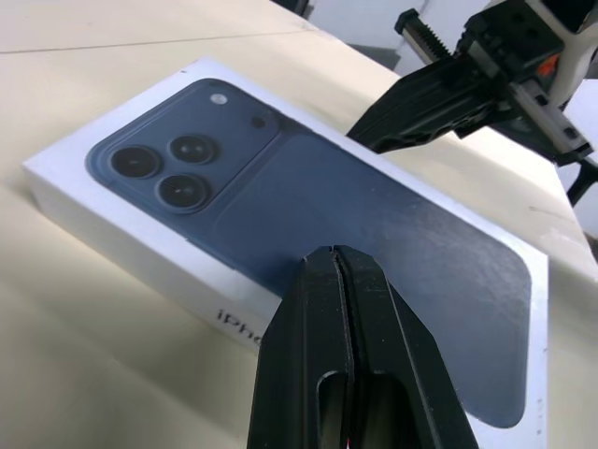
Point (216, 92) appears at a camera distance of 16.1 centimeters.
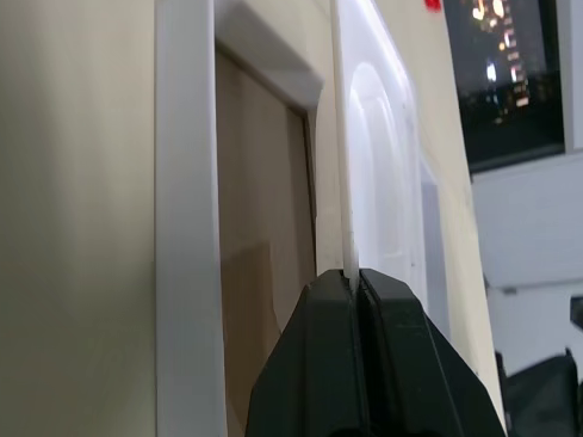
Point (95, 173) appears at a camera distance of 10.5 centimeters.
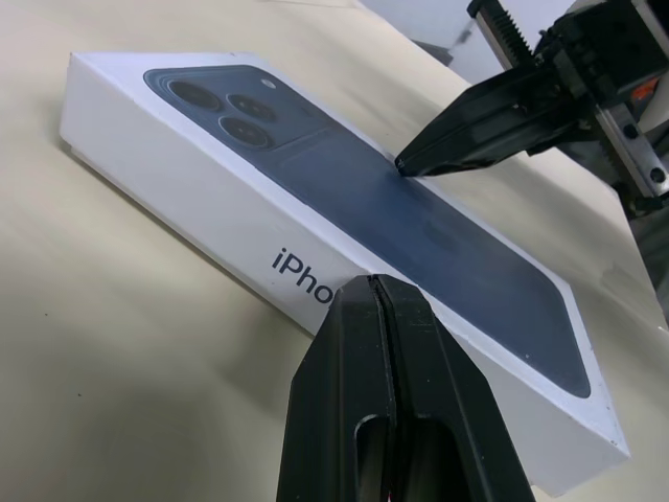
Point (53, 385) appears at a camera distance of 8.4 centimeters.
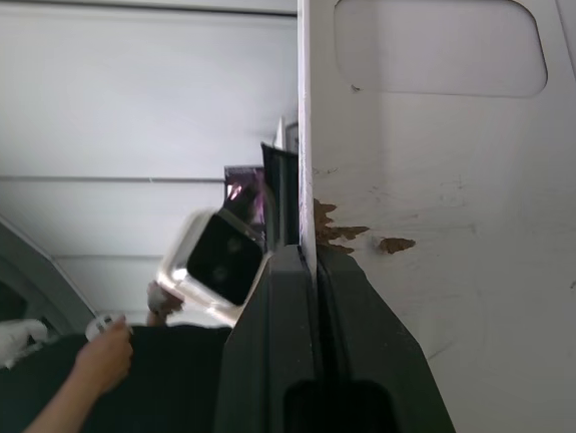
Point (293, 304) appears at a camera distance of 7.1 centimeters.
